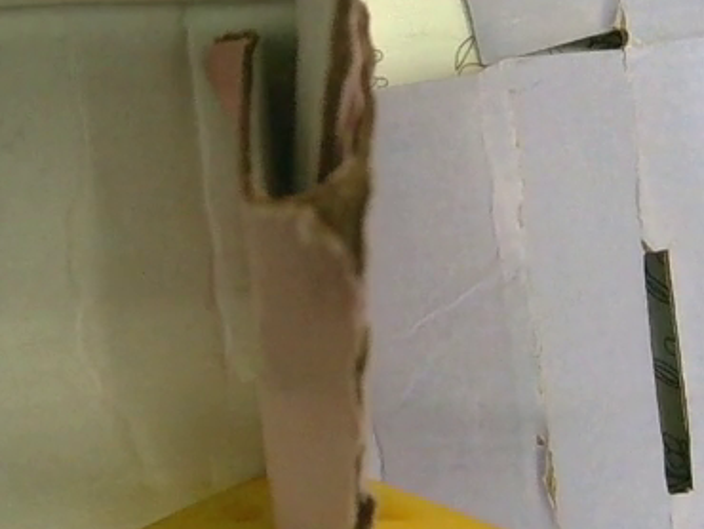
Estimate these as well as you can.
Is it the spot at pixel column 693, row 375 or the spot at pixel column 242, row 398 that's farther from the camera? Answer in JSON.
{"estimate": "spot at pixel column 693, row 375"}
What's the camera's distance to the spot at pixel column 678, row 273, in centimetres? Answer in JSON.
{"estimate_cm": 15.1}
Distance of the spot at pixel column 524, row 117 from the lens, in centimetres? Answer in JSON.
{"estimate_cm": 13.3}
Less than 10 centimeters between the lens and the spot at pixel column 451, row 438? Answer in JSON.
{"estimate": false}
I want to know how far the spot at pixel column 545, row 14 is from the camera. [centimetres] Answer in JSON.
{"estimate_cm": 14.6}
